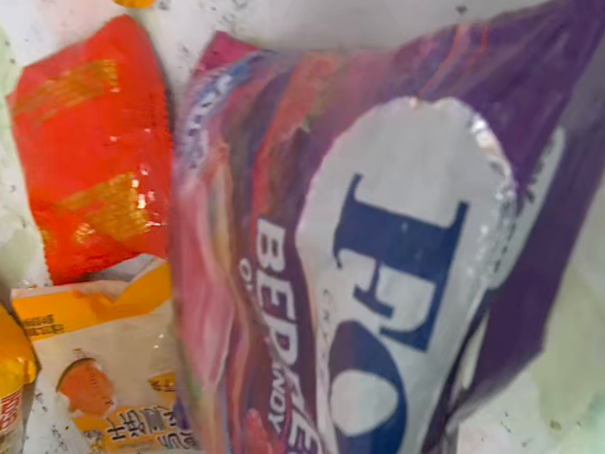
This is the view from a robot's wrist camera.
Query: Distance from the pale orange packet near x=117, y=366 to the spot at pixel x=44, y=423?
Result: Straight line: 0.097 metres.
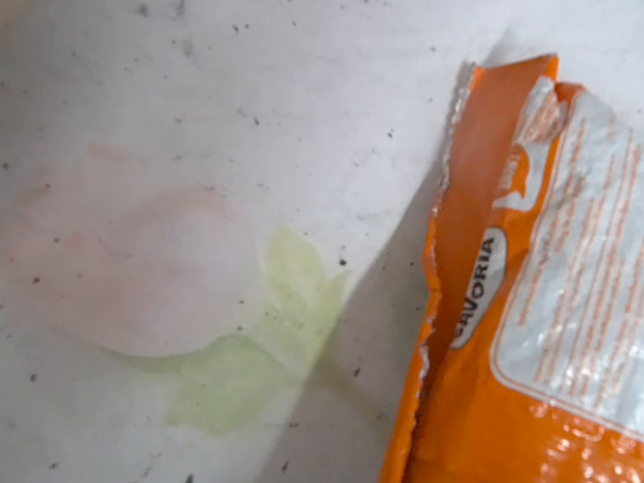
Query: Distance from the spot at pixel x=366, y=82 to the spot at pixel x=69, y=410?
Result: Straight line: 0.080 metres.
